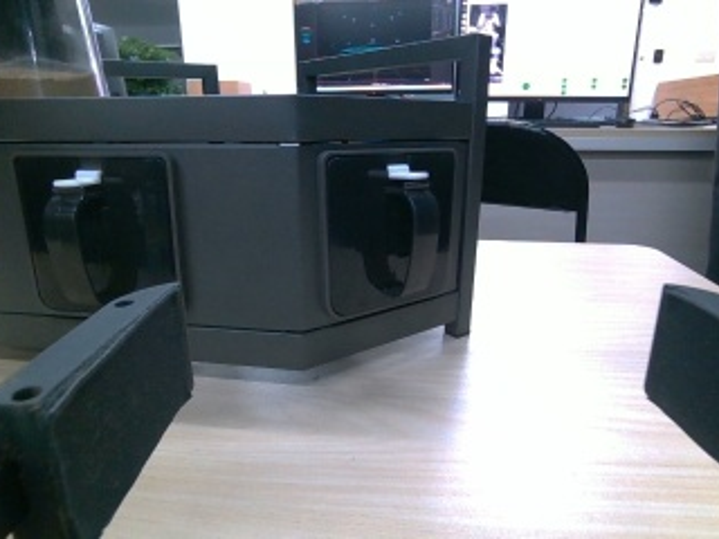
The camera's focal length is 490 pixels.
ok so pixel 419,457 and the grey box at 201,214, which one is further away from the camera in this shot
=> the grey box at 201,214
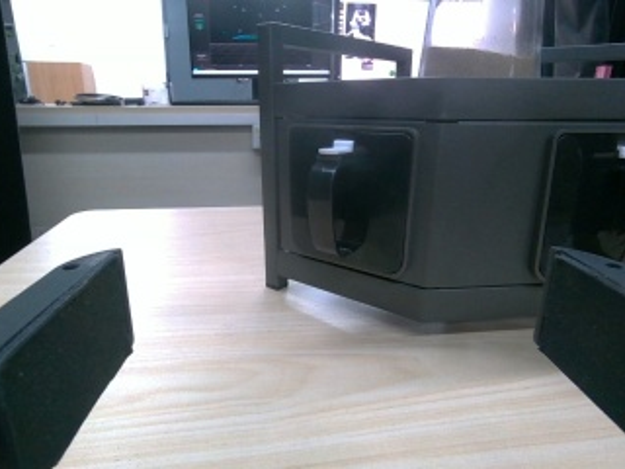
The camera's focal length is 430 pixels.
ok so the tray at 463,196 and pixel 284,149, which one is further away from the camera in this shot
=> pixel 284,149
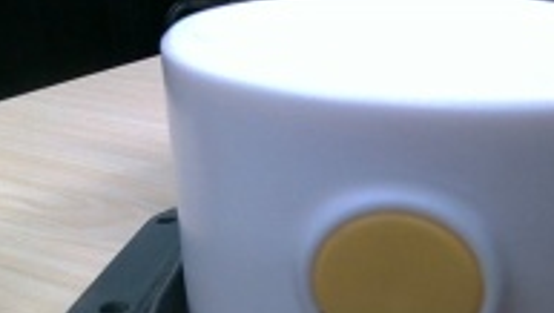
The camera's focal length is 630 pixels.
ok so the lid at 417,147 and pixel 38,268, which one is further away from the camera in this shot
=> pixel 38,268
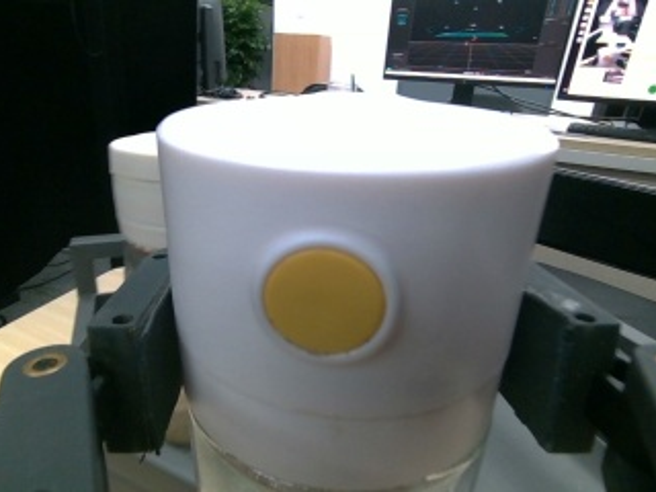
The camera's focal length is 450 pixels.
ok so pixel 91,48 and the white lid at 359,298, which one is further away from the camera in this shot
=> pixel 91,48
